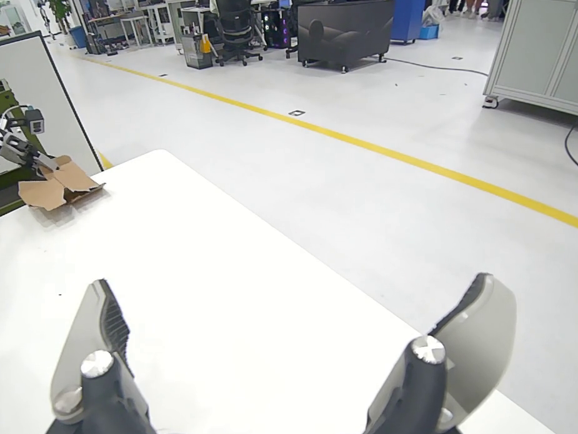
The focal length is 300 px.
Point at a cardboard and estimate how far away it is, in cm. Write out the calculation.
Pixel: (67, 184)
Edge pixels: (24, 201), (82, 170)
Span in pixels = √((82 - 24)² + (201 - 170)²) = 66 px
Physical span ≈ 13.1 cm
Depth = focal length · physical span / span in pixels = 300 · 13.1 / 66 = 59.5 cm
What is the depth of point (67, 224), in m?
0.573
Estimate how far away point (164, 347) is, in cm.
37.8
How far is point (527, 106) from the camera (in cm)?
247.1
